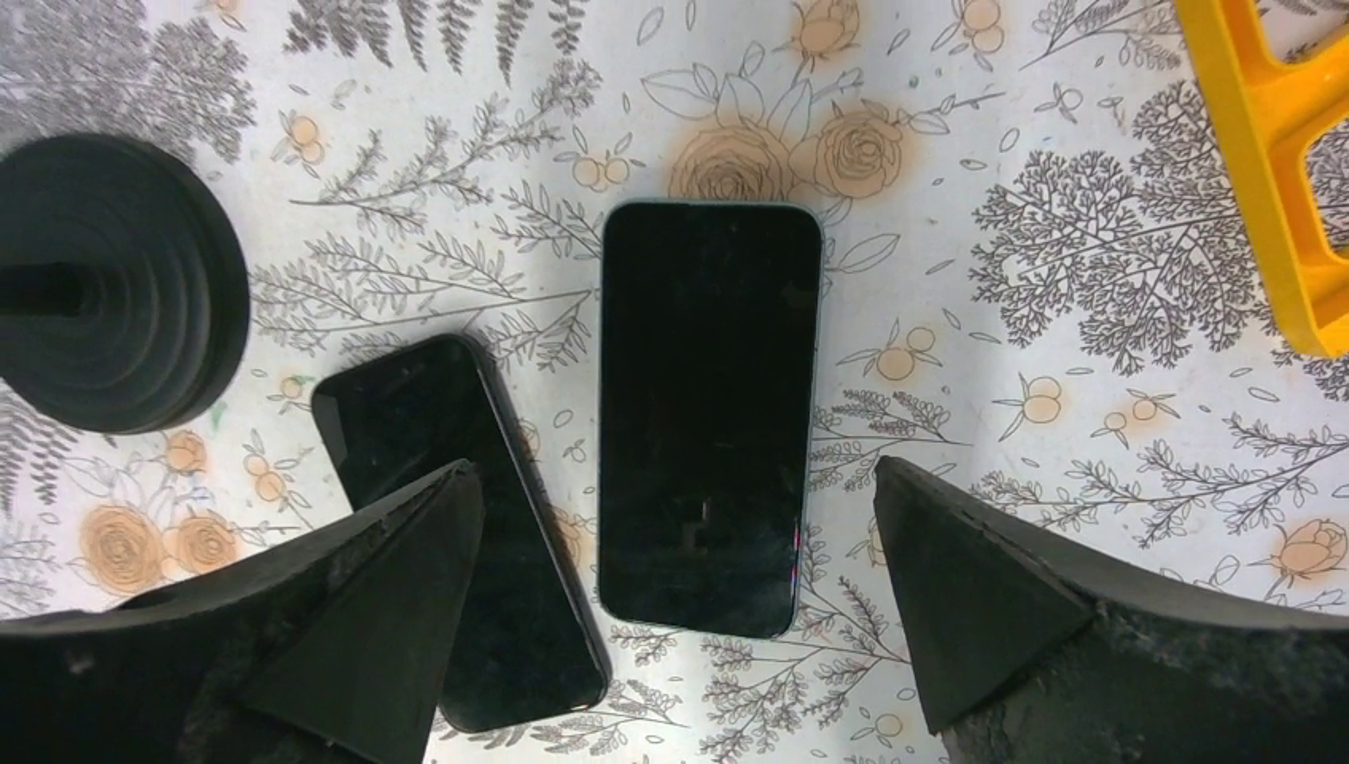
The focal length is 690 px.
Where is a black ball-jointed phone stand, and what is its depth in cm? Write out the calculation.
Position in the image: (124, 277)
Opposite edges: (124, 139), (124, 432)
Apparent span = 432 - 139 = 293 px
Actual span: about 10.9 cm
Depth = focal length * actual span / apparent span = 690 * 10.9 / 293 = 25.7 cm
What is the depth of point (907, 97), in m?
0.21
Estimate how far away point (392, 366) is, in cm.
24.3
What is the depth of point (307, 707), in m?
0.08
